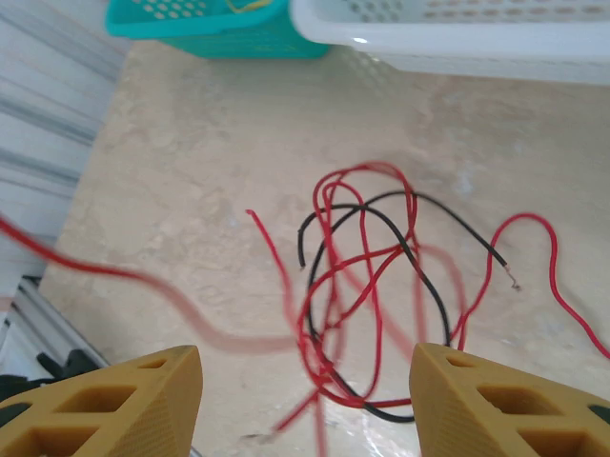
- To slide the teal basket seen at (204, 29) to the horizontal centre of the photo, which way should it move, right or left?
1: right
2: left
- 1
- If the teal basket seen at (204, 29) were slid straight up to the top edge of the photo, would it still be in the left half?
1: yes
2: no
- 1
- In a list sorted by increasing x-coordinate, would an object exactly at the image centre come before or after the white basket seen at (551, 40)?
1: after
2: before
- 2
